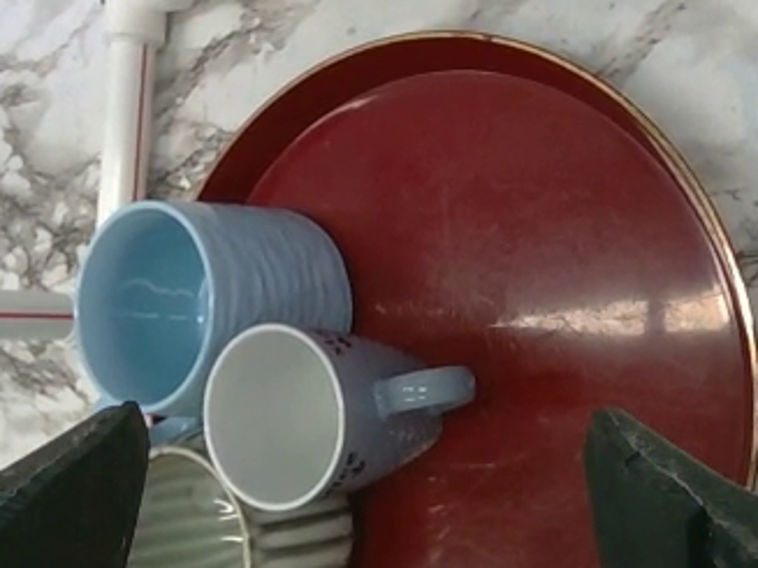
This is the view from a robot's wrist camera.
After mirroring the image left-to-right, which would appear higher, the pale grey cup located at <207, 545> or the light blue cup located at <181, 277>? the light blue cup
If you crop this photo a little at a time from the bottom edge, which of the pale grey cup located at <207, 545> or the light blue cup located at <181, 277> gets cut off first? the pale grey cup
